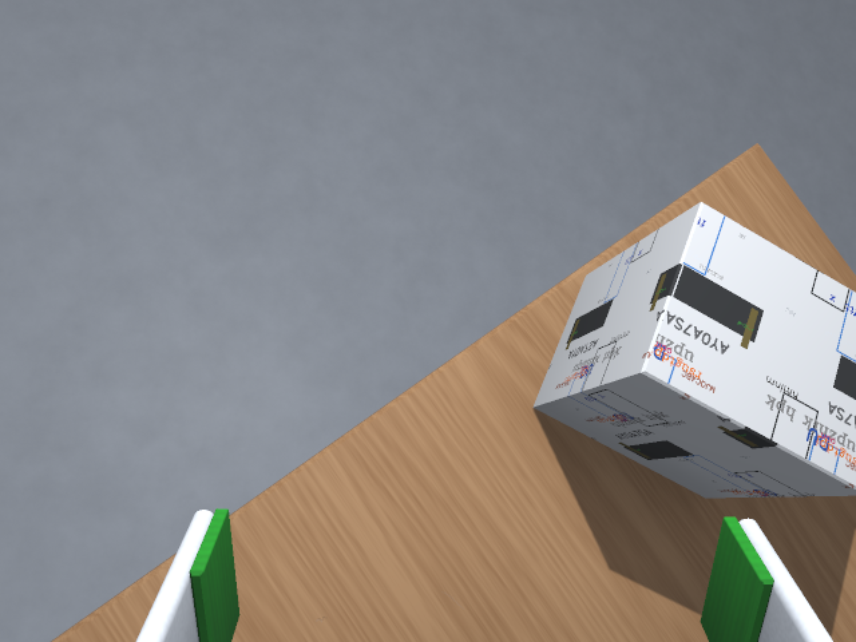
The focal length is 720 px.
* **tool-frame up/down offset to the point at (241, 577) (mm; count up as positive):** -90
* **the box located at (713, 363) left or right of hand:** right
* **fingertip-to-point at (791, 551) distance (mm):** 240
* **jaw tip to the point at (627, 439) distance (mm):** 166
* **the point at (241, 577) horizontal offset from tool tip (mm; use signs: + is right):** -72
